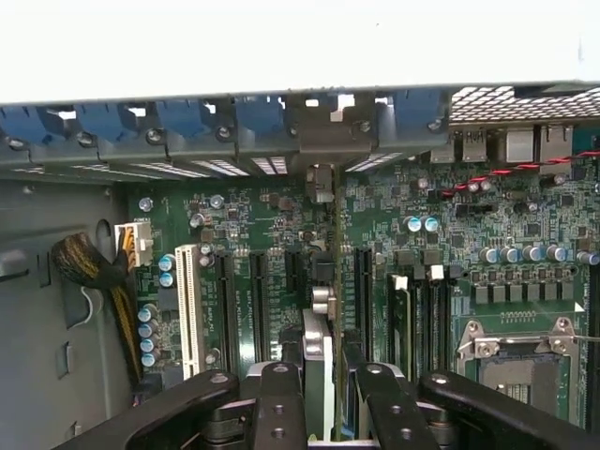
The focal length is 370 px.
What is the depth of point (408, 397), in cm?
9.0
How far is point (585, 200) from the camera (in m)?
0.219
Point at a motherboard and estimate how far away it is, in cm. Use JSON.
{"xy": [465, 280], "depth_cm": 22.2}
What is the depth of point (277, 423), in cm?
7.8
